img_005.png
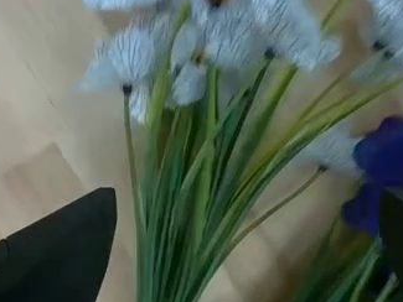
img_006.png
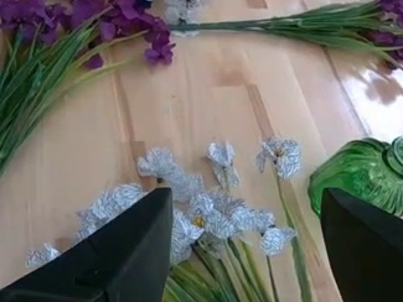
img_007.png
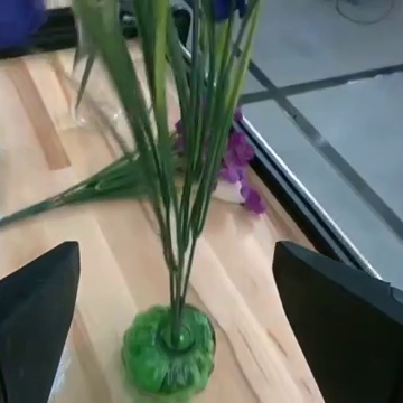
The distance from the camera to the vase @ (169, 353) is 220mm.
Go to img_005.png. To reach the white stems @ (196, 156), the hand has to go left.
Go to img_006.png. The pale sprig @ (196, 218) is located 127mm from the end effector's fingertips.
